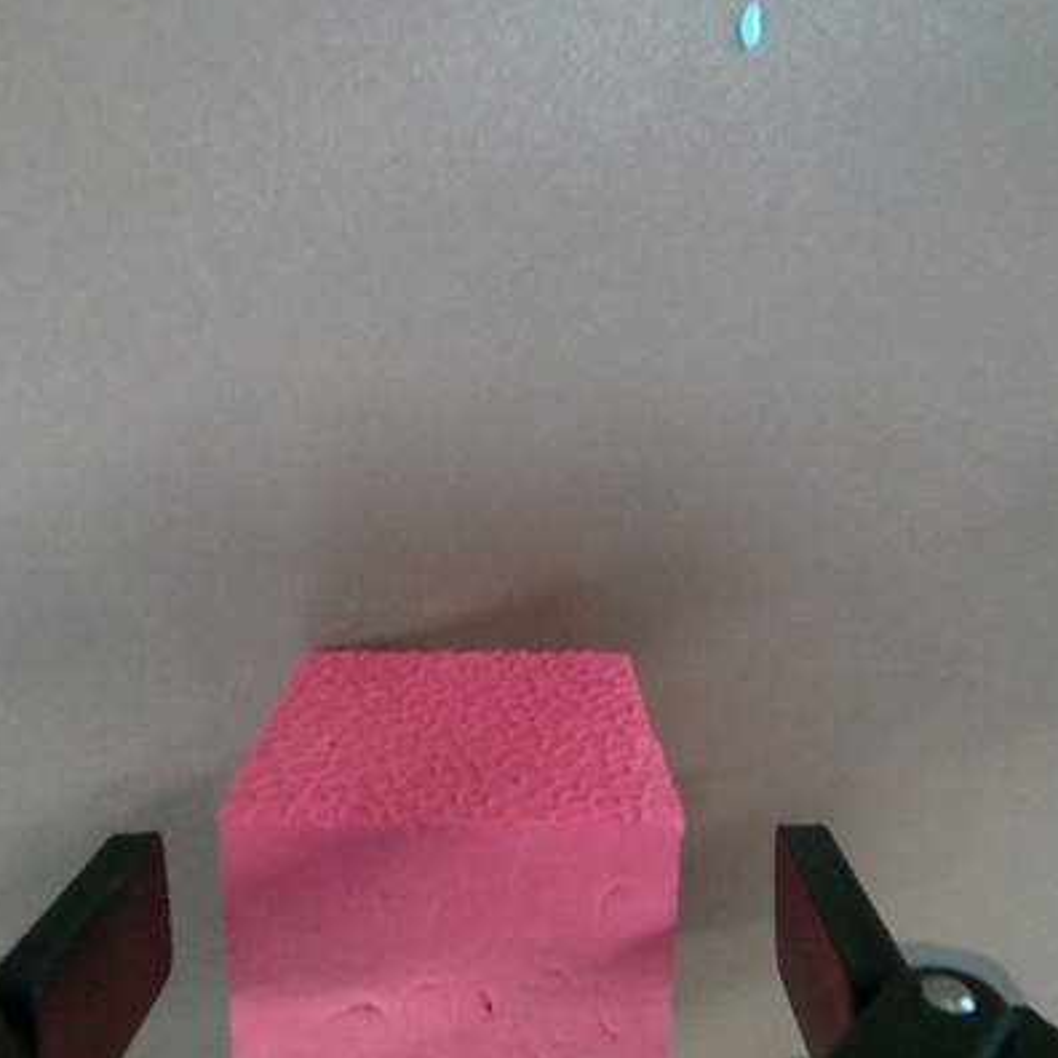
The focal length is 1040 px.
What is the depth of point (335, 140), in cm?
17.0
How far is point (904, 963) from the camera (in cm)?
11.5
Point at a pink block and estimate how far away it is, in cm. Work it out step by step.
Position in the image: (455, 826)
Edge pixels: (225, 880), (677, 880)
Apparent size = 677 - 225 = 452 px
Real size ≈ 5.6 cm
Distance = focal length * real size / apparent size = 1040 * 5.6 / 452 = 12.9 cm
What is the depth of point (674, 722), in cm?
19.0
